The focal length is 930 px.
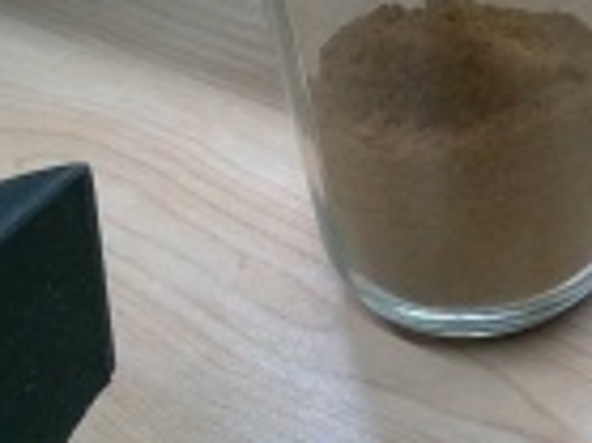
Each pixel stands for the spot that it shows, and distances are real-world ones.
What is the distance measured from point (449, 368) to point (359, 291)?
22 millimetres

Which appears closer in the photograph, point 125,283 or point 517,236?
point 517,236

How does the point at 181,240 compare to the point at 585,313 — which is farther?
the point at 181,240

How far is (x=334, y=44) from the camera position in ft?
0.440

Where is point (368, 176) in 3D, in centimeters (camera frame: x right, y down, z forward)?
(1.2, -0.7, 14.9)

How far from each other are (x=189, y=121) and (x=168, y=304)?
0.061 m

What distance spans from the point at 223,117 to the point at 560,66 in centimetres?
11.7

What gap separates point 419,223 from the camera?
14.9 centimetres

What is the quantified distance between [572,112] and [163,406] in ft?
0.284

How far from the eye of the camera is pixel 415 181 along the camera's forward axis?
144 millimetres

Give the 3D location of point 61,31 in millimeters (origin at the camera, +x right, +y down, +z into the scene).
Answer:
(-66, -55, 279)

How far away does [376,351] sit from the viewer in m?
0.170

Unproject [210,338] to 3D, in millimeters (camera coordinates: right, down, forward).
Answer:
(-15, 21, 179)

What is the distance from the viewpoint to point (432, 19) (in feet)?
0.408

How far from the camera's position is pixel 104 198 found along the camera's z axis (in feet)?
0.718

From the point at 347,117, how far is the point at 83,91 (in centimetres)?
12.7

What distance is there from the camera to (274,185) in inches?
8.28

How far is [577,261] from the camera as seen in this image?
0.513ft

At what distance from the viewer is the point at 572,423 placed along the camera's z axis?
0.490ft
